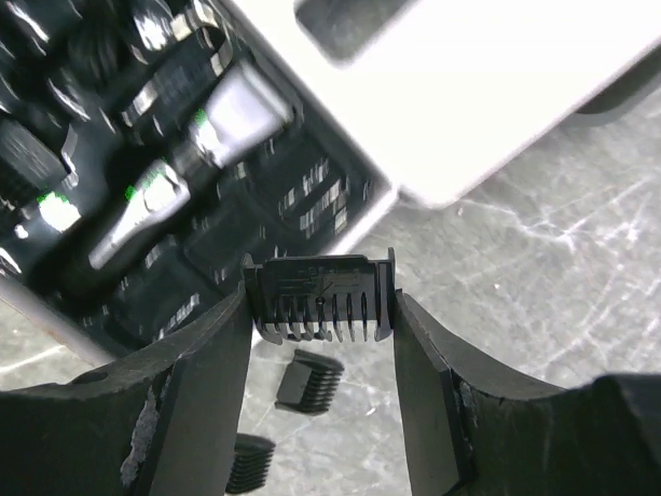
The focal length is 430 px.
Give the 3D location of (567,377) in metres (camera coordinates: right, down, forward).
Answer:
(0.228, 0.125, 0.401)

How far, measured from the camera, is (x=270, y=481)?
0.361 metres

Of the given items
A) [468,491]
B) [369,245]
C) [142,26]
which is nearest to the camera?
[468,491]

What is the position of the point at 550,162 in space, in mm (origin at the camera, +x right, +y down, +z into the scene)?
(185, -72, 352)

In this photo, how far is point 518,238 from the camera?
0.361 m

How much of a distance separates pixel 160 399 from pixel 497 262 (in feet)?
1.101

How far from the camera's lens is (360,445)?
1.217 feet

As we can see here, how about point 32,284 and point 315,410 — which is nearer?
point 32,284

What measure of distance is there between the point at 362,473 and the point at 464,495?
1.131 feet

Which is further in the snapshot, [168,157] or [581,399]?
[168,157]

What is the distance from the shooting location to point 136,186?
248 millimetres

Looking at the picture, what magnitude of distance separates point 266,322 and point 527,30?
27.5 centimetres

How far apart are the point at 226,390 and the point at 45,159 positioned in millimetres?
199

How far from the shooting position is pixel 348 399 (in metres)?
0.359

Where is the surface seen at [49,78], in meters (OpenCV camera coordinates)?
(-0.154, -0.093, 0.233)

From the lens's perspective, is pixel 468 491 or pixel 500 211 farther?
pixel 500 211

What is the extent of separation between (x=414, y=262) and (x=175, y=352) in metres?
0.275

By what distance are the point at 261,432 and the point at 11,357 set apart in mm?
192

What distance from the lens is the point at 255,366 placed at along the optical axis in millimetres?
337

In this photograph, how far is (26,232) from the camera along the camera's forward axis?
24.1cm

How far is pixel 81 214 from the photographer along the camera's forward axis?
0.245 meters

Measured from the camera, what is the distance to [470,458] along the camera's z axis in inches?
2.50

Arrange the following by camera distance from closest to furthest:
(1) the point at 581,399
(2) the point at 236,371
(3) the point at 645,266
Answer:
(1) the point at 581,399 → (2) the point at 236,371 → (3) the point at 645,266
